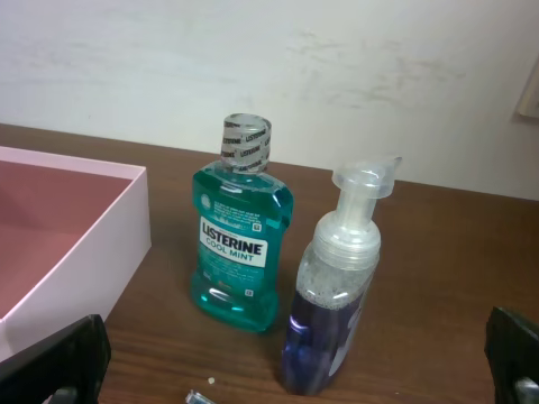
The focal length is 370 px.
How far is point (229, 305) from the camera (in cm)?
29.8
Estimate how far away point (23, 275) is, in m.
0.329
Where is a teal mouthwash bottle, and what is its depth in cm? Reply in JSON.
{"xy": [243, 201], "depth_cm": 24.5}
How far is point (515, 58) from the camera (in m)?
0.523
